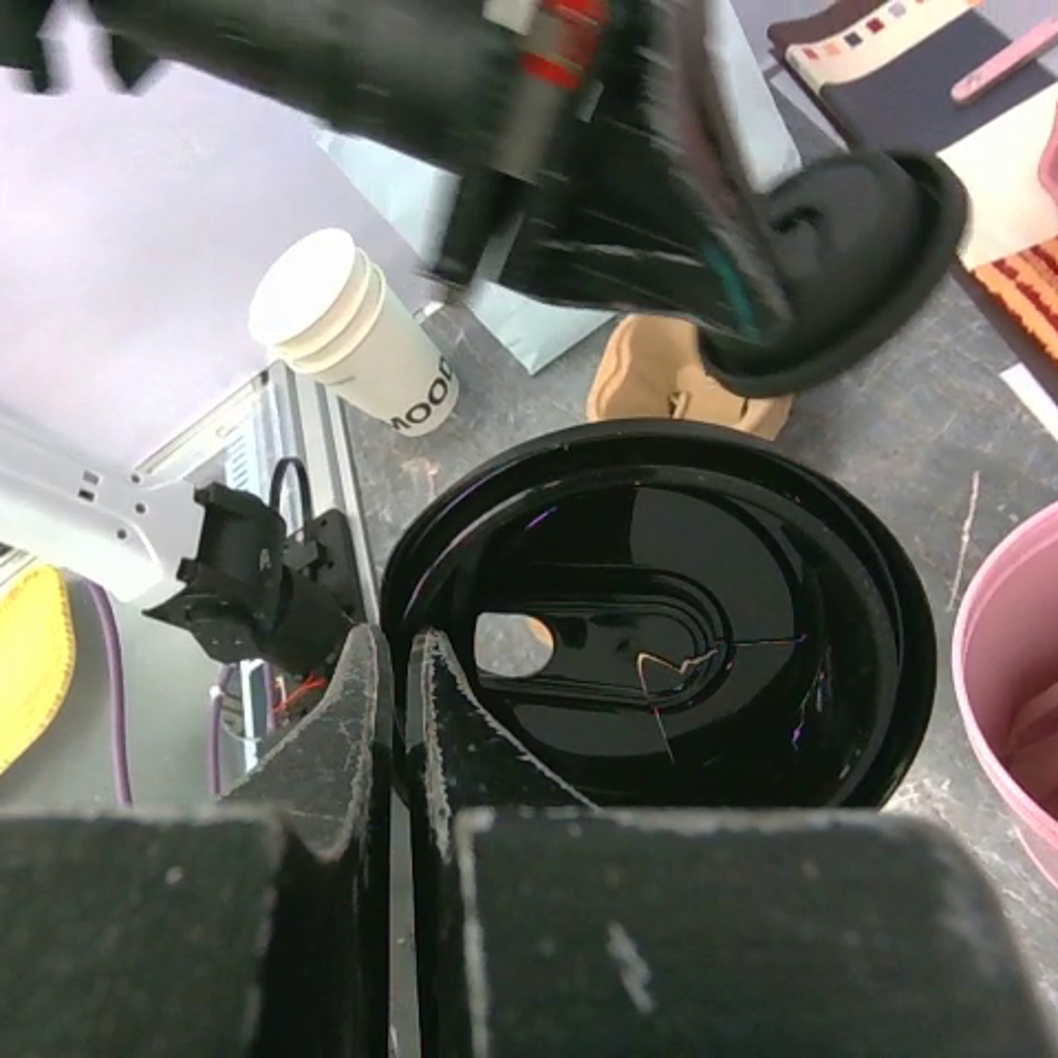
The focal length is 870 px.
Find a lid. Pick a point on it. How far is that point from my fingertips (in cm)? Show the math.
Where the fingertips would meet: at (405, 651), depth ~ 14.9 cm
Lid: at (737, 622), depth ~ 15.4 cm
Ahead = object depth - fingertip depth = 15.4 - 14.9 = 0.5 cm
Right of the fingertips ~ 5.9 cm
Down from the fingertips ~ -0.4 cm
Distance = sqrt(ahead**2 + right**2 + down**2) = sqrt(0.5**2 + 5.9**2 + (-0.4)**2) = 5.9 cm
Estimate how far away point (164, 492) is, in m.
0.476
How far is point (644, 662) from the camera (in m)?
0.161
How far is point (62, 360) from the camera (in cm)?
76.1
